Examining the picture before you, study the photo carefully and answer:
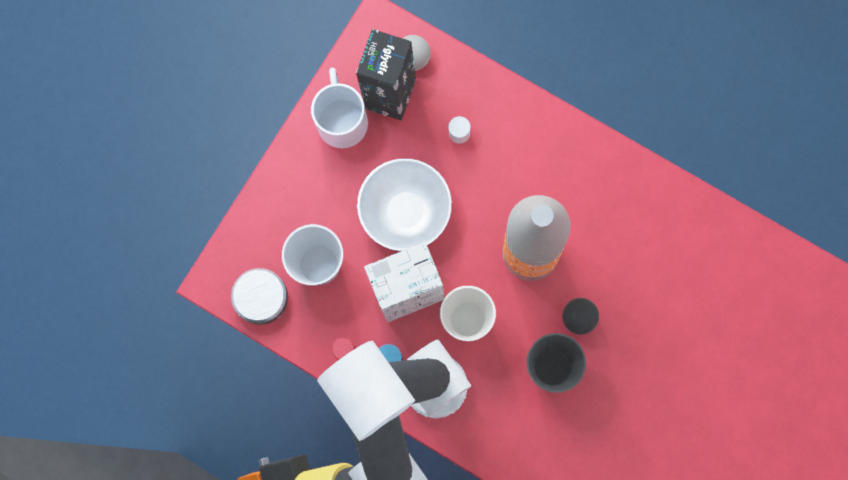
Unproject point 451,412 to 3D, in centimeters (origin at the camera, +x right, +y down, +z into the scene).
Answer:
(4.2, 26.1, 207.4)

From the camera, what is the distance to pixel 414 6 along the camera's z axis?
304.2cm

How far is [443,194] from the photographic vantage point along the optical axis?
2132 mm

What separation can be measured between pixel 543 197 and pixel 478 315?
11.32 inches

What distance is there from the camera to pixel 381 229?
2144 mm

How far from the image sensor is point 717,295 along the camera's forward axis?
212.5 centimetres

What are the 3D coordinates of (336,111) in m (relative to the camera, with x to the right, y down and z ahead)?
(-0.140, -0.205, 2.188)

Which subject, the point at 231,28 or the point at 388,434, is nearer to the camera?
the point at 388,434

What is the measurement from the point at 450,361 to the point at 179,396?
1155mm

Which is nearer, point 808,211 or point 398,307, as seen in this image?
point 398,307

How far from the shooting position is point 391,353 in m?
2.088

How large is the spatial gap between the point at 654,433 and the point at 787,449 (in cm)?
20.2

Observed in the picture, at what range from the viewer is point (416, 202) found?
215.9cm

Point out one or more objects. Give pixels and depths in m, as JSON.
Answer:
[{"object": "bowl", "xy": [404, 204], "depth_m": 2.159}, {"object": "bottle", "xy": [535, 237], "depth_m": 1.875}]

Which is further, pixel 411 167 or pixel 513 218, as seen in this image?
pixel 411 167

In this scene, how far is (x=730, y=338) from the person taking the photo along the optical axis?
2.113 metres

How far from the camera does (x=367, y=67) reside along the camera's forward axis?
1996mm

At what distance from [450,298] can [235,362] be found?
0.976 metres
